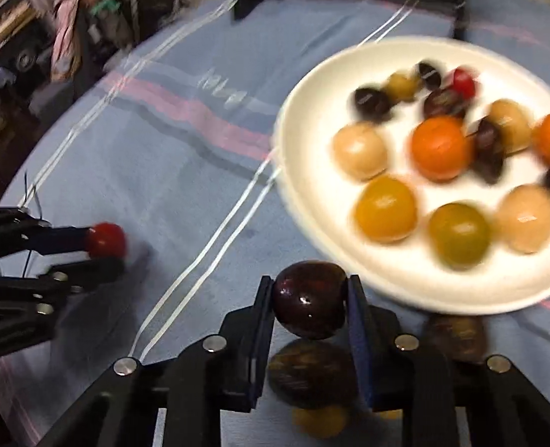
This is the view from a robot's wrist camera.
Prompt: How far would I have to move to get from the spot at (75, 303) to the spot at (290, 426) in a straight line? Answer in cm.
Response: Approximately 20.1 centimeters.

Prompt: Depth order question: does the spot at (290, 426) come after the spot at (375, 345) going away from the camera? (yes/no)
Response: Yes.

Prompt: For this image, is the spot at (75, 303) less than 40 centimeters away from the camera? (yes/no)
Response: Yes.

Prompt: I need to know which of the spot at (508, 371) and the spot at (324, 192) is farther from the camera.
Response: The spot at (324, 192).

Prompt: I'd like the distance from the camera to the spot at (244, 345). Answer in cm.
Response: Approximately 8.1 centimeters.

